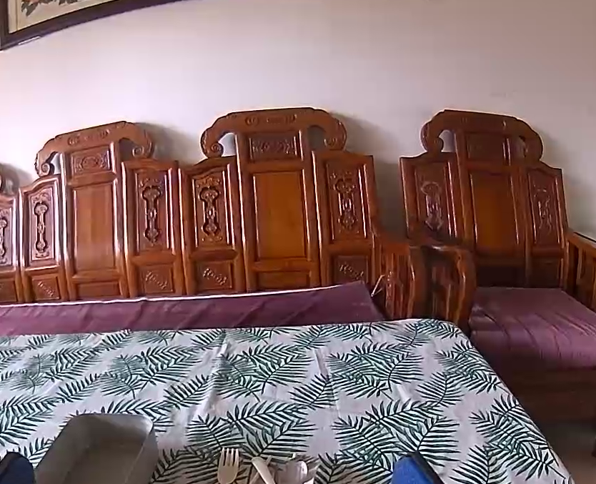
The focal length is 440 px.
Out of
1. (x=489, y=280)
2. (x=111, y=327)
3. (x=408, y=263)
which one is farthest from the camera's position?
(x=489, y=280)

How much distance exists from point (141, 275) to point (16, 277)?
57.3 centimetres

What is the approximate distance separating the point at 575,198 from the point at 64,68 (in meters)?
2.162

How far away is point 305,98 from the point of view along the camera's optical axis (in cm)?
158.6

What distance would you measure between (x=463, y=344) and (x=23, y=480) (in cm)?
84.5

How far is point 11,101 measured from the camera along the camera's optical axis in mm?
1554

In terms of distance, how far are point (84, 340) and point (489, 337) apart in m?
0.984

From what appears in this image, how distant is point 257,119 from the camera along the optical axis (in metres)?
1.564

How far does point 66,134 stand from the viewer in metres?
1.560

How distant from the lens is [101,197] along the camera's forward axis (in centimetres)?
156.9

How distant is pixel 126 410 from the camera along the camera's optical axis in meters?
0.602

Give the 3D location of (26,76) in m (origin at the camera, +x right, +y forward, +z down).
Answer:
(-1.089, 1.538, -0.779)

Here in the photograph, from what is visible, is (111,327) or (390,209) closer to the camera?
(111,327)

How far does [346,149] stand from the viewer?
1.607 meters

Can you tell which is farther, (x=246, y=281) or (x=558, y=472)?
(x=246, y=281)

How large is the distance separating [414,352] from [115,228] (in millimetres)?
1219

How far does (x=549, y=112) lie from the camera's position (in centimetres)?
158.0

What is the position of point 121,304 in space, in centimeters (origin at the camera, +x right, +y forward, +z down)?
(-61.5, 144.7, 20.8)

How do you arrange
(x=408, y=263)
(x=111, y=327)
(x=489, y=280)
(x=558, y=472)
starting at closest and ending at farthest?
(x=558, y=472)
(x=408, y=263)
(x=111, y=327)
(x=489, y=280)

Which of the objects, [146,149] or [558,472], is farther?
[146,149]

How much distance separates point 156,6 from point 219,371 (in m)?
1.469

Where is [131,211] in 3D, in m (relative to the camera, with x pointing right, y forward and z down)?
(-0.614, 1.567, -0.130)

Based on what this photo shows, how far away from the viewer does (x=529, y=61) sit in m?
1.550
